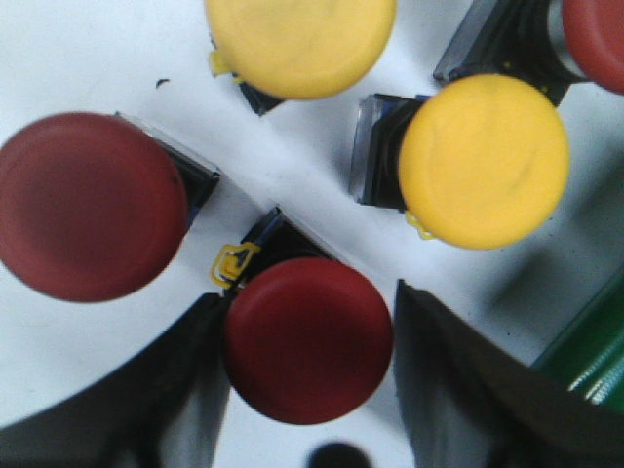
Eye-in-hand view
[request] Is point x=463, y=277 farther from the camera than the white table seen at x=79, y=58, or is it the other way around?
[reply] That's point x=463, y=277.
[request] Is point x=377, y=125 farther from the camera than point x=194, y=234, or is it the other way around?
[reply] Farther: point x=194, y=234
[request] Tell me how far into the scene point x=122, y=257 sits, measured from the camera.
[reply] Roughly 9.6 centimetres.
